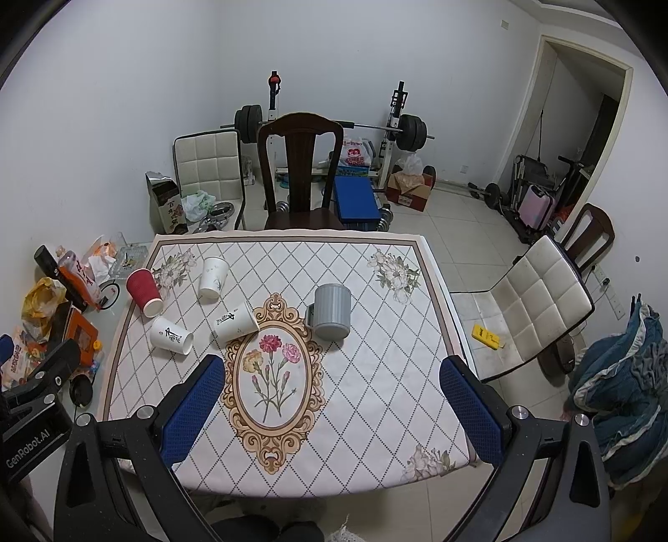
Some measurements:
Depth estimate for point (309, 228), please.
50.2 inches
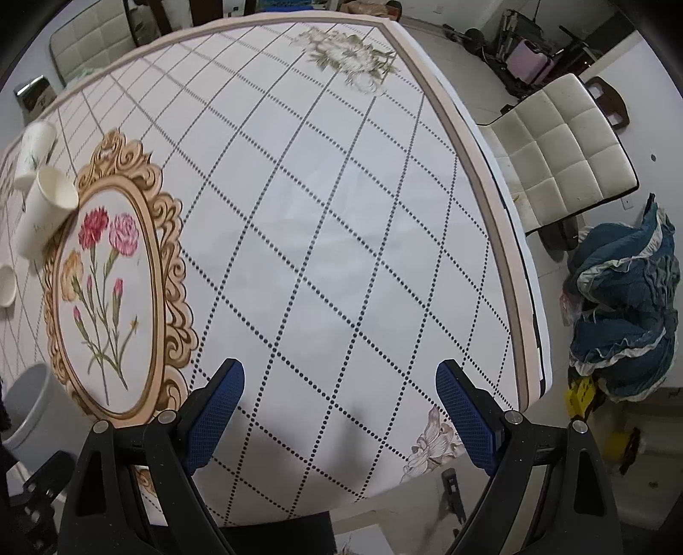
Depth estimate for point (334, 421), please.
7.6 inches
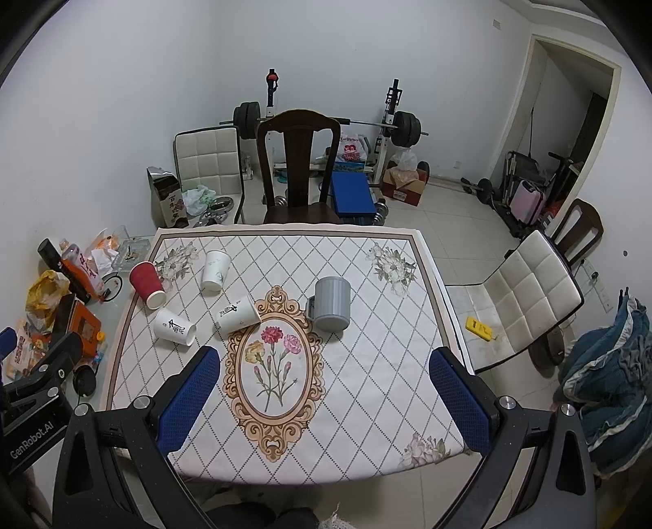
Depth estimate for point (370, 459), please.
14.9 inches
